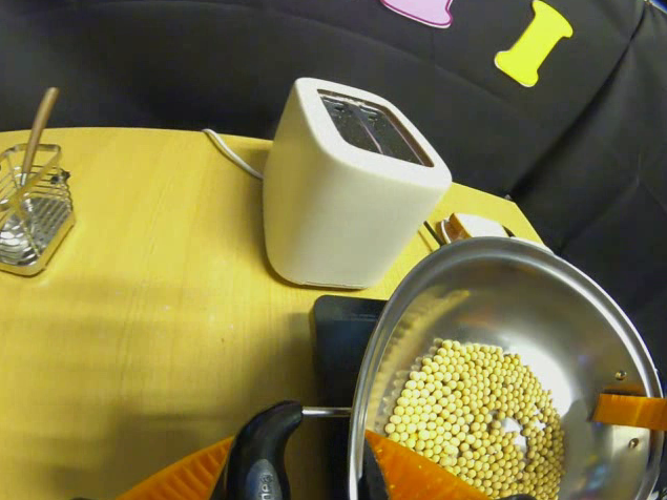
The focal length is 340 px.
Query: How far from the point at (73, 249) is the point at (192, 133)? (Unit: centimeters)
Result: Looks like 30.7 cm.
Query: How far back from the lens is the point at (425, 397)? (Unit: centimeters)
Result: I'd estimate 17.7 cm.
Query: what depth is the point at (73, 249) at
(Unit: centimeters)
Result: 25.9 cm or so.
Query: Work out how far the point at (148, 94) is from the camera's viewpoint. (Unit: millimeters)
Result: 468 mm.
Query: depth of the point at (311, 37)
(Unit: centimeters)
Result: Close to 47.2 cm.
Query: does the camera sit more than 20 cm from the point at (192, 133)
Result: yes
